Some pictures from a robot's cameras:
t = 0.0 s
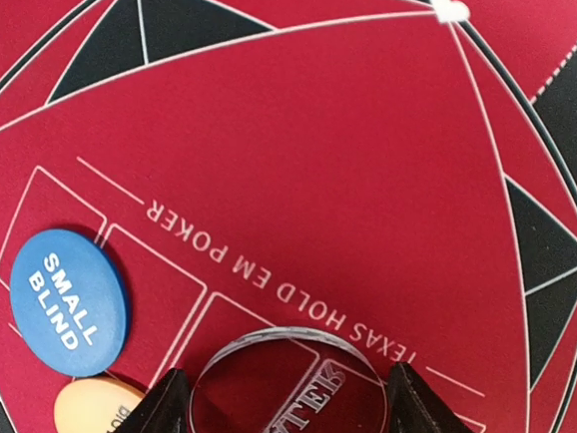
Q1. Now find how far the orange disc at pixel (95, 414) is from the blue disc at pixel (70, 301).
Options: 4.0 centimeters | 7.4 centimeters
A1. 4.0 centimeters

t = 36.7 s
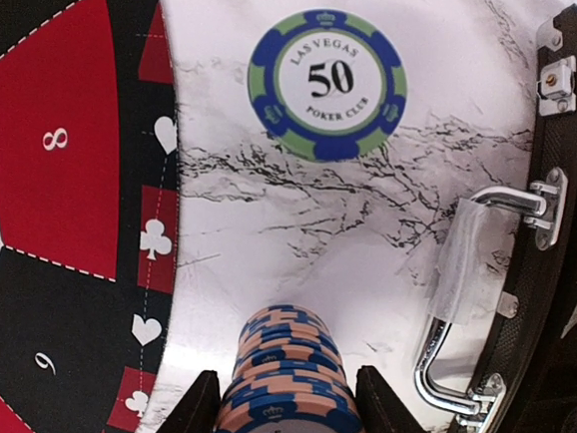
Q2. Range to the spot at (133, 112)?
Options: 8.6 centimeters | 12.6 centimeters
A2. 12.6 centimeters

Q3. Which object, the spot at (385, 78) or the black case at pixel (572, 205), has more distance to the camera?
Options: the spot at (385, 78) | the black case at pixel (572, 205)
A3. the black case at pixel (572, 205)

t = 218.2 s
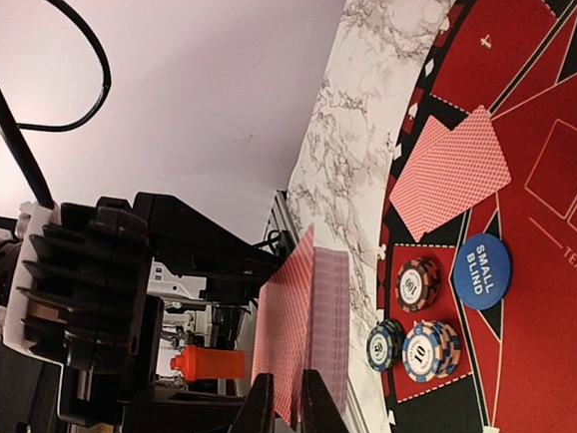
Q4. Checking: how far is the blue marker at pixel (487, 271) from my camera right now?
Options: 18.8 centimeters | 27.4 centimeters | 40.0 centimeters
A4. 18.8 centimeters

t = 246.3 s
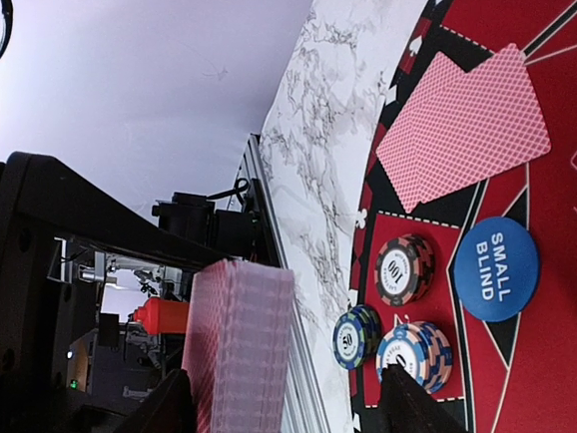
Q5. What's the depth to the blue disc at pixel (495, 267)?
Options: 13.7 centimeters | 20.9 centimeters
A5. 13.7 centimeters

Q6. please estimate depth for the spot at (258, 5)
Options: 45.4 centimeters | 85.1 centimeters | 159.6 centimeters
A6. 45.4 centimeters

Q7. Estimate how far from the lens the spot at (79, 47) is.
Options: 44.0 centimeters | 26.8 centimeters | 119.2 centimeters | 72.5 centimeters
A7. 44.0 centimeters

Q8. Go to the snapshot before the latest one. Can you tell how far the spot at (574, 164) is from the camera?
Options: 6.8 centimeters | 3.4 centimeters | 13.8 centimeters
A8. 13.8 centimeters

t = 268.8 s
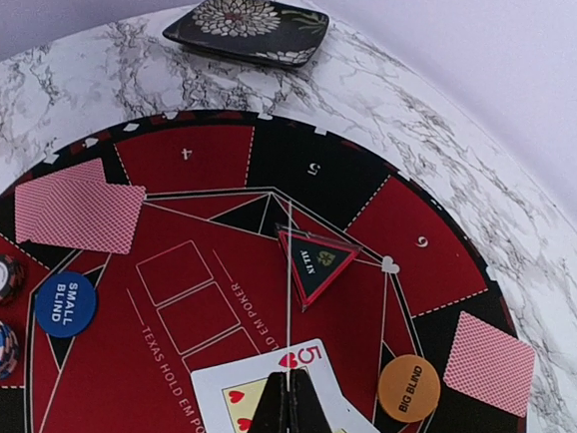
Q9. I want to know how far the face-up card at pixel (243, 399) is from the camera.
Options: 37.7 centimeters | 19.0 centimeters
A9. 19.0 centimeters

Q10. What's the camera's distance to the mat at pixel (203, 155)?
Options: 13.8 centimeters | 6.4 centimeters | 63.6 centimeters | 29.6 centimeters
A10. 29.6 centimeters

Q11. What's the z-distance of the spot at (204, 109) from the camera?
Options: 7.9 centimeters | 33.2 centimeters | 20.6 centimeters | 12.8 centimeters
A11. 33.2 centimeters

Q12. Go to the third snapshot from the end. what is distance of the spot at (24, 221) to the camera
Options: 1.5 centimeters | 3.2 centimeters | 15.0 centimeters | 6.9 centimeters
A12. 6.9 centimeters

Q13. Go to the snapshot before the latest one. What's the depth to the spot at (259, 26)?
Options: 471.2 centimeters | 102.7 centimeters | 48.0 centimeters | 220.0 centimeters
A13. 48.0 centimeters

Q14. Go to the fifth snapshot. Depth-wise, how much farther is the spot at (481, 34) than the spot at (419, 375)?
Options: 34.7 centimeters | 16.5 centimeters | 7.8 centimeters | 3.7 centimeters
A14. 16.5 centimeters

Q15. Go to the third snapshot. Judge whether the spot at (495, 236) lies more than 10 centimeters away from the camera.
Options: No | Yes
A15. Yes

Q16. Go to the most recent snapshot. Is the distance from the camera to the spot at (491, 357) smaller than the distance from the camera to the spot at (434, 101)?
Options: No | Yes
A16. Yes

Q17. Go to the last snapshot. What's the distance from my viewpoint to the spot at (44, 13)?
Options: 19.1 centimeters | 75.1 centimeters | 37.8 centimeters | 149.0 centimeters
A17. 37.8 centimeters

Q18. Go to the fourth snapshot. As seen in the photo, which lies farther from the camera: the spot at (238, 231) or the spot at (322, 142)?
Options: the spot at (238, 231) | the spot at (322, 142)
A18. the spot at (238, 231)

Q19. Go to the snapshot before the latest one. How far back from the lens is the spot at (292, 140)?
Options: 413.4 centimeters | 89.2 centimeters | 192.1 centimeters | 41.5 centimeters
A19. 41.5 centimeters

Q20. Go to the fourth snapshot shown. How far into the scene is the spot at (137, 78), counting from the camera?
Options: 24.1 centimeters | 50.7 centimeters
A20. 50.7 centimeters

